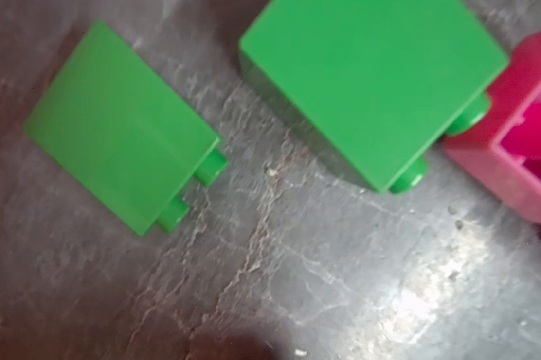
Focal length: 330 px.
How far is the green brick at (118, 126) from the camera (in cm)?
7.6
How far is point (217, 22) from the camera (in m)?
0.088
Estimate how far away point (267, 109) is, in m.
0.092
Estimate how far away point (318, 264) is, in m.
0.099
